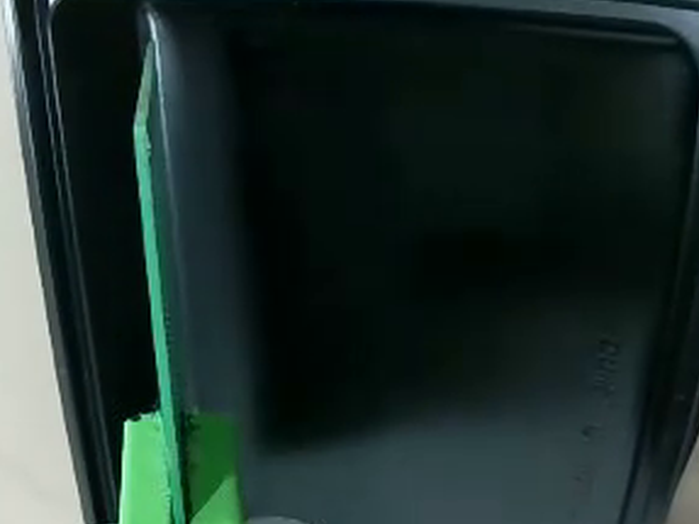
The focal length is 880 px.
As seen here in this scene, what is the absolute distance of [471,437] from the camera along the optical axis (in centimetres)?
17.0

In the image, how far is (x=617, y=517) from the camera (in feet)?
0.515

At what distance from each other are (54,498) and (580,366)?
203 mm

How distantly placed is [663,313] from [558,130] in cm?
3.4

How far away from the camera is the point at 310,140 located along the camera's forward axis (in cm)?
16.3

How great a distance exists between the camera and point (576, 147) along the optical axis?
0.135m

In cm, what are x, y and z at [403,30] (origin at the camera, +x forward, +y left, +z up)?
(14.3, -0.9, 3.8)

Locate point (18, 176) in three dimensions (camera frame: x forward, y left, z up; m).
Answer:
(0.231, 0.091, 0.024)

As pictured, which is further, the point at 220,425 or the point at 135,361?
the point at 135,361

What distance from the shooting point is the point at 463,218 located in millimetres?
153

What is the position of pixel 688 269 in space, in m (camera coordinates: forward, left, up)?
(0.117, -0.047, -0.001)

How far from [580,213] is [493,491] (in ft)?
0.206

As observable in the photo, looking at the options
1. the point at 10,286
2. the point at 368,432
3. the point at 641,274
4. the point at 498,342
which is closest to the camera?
the point at 641,274

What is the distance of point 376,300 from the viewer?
16.9cm

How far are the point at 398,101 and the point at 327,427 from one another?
74mm

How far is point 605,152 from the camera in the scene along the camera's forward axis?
13.3cm

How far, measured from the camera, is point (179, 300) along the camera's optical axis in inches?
7.67

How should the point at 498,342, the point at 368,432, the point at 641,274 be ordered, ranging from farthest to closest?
1. the point at 368,432
2. the point at 498,342
3. the point at 641,274

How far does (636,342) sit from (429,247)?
0.041 m

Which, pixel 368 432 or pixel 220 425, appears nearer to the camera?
pixel 220 425

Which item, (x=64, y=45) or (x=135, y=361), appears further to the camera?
(x=135, y=361)

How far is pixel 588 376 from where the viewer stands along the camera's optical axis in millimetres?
151
